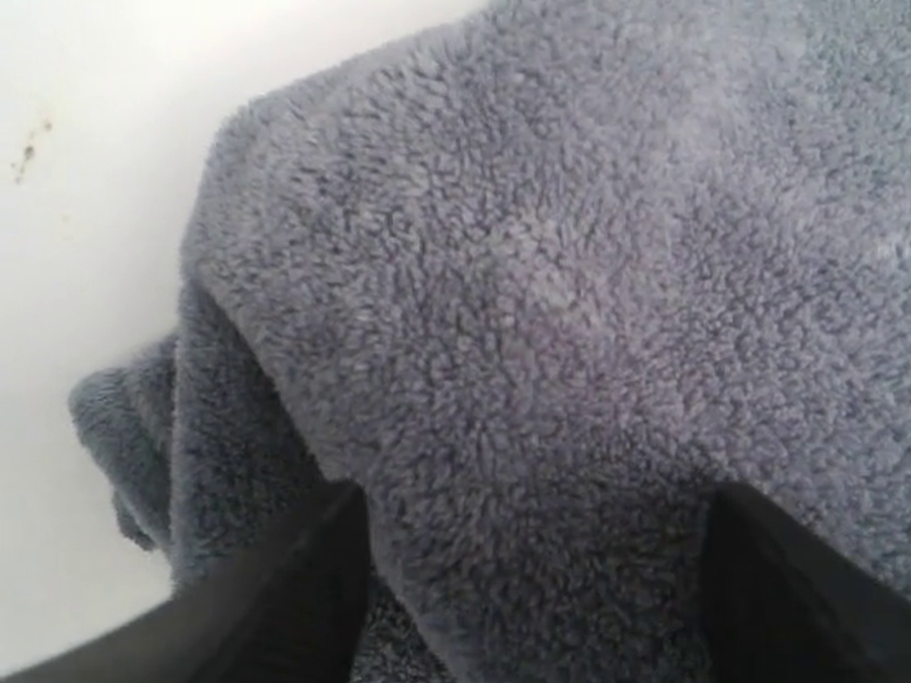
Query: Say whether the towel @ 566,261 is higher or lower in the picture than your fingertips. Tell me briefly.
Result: The towel @ 566,261 is higher in the picture.
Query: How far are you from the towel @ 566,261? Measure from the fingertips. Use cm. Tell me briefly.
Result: The towel @ 566,261 sits 5.1 centimeters from the gripper's fingertips.
